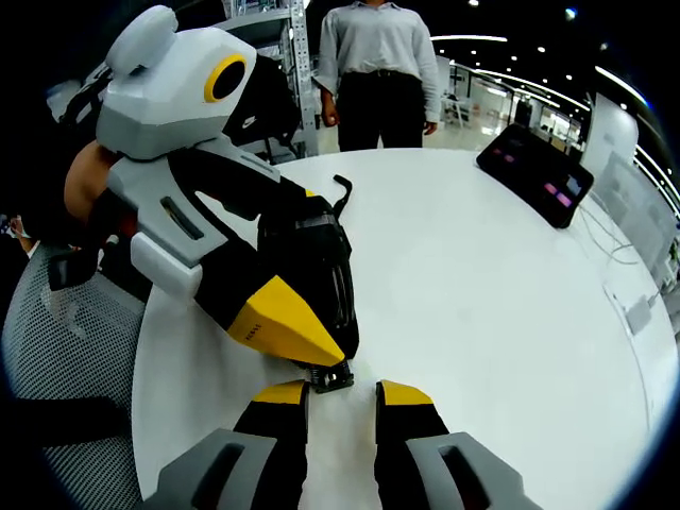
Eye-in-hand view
Need the farther of the surface at <479, 438> and the surface at <404, 156> from the camera. -> The surface at <404, 156>
What depth does the camera see the surface at <228, 381> at in inches? -> About 5.5 in
Depth difference? the surface at <295, 101> vs. the surface at <507, 150>. Measure in inches. -> About 20.4 in
